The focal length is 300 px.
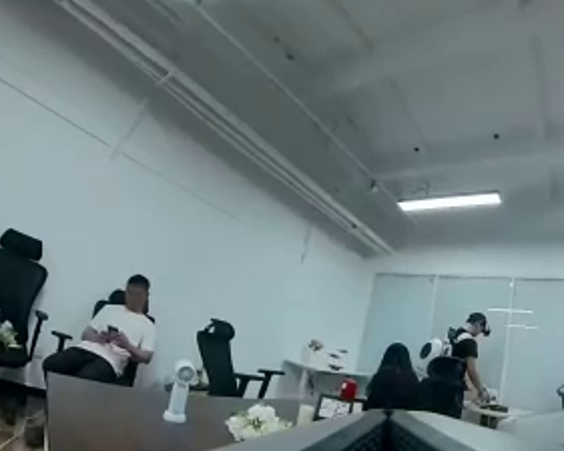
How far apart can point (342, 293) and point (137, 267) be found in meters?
2.901

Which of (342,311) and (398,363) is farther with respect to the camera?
(342,311)

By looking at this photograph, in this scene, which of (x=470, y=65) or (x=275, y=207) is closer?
(x=470, y=65)

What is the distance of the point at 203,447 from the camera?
2.180 ft

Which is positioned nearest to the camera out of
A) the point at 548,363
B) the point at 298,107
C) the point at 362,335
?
the point at 548,363

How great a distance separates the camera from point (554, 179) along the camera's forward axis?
9.056 ft

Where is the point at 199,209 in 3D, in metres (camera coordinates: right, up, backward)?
(-0.856, 0.171, -3.285)

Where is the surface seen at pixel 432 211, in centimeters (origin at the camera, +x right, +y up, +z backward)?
(239.9, 28.0, -447.4)

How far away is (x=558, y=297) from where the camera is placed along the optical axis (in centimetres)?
246.7

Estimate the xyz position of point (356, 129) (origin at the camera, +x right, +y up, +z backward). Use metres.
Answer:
(0.931, 1.306, -3.908)

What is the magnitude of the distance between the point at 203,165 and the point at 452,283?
11.406ft

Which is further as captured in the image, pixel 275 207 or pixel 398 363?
pixel 275 207

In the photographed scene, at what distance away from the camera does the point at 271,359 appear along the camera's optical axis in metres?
3.590

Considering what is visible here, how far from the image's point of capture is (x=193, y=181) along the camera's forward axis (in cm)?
327.4

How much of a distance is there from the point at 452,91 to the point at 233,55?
7.669 ft

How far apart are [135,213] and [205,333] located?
130.8 centimetres

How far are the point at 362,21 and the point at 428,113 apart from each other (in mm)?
1291

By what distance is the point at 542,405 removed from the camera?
2052 millimetres

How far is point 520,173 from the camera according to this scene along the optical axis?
2.986 m

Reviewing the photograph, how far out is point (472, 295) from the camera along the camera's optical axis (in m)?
3.329

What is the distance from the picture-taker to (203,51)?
10.407ft

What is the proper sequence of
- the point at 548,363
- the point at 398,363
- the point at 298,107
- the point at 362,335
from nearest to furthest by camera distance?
1. the point at 398,363
2. the point at 548,363
3. the point at 298,107
4. the point at 362,335

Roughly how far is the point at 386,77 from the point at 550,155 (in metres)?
2.036
